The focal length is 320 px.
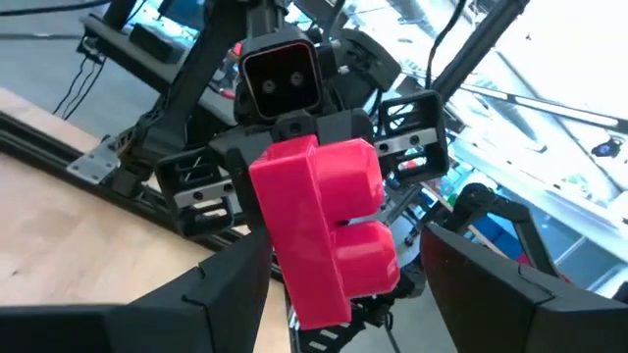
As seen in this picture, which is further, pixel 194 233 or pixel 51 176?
pixel 51 176

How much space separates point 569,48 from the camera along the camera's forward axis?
125.02 inches

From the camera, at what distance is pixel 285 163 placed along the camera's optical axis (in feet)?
0.31

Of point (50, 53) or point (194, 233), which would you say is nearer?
point (194, 233)

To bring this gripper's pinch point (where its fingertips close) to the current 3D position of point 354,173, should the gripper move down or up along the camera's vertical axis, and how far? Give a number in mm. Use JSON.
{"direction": "up", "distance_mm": 21}

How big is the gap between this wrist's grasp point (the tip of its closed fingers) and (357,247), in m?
0.006

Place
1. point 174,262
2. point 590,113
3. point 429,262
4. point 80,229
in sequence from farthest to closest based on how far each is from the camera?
point 590,113 → point 174,262 → point 80,229 → point 429,262

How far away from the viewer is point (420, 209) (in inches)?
186.98

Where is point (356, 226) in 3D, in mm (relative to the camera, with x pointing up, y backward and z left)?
(-17, -115, -14)

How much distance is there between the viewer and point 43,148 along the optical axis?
1.669 feet

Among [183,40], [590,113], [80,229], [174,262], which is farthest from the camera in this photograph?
[590,113]

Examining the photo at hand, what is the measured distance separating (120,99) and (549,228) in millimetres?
5860

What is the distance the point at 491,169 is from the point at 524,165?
1.441ft

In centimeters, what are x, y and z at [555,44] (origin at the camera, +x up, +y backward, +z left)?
(140.0, -325.3, -247.8)

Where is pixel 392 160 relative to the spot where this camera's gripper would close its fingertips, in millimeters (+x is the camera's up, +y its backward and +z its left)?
(32, -108, -42)

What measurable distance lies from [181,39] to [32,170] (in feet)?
1.85

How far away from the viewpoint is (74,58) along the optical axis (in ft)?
9.44

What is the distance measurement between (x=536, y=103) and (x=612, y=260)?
3.08 meters

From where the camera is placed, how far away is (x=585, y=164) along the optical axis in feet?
14.30

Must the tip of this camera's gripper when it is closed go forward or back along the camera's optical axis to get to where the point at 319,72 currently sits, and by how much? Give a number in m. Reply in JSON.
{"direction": "forward", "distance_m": 0.099}

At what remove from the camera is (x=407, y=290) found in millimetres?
724

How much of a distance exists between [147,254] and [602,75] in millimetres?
4244

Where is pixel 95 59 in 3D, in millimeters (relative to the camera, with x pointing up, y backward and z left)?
(334, -872, 612)

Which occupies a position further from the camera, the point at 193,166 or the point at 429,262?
the point at 193,166

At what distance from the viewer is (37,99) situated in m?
2.05

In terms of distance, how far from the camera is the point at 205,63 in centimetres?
49.8

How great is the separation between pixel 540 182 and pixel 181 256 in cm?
539.1
